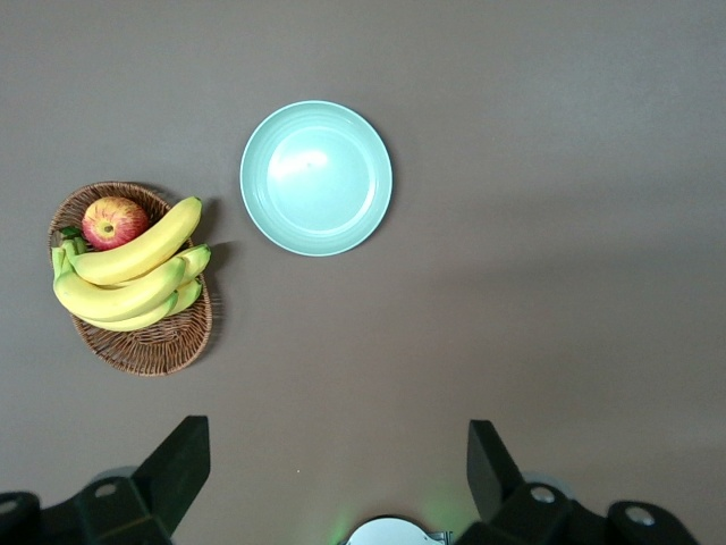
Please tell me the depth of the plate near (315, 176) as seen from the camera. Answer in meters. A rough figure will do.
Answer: Approximately 0.59 meters.
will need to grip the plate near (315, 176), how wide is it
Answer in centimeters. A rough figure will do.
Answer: It's about 20 centimeters across.
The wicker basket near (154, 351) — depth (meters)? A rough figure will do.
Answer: Its depth is about 0.65 meters.
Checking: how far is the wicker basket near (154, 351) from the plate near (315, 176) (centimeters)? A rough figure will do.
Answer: Estimated: 35 centimeters.
